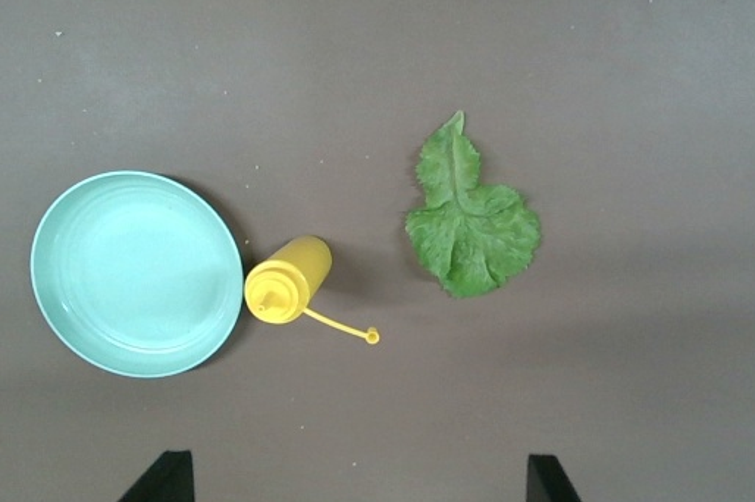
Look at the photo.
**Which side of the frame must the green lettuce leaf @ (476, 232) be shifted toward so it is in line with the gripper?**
left

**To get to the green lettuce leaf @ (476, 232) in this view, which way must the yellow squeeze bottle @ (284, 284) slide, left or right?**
right

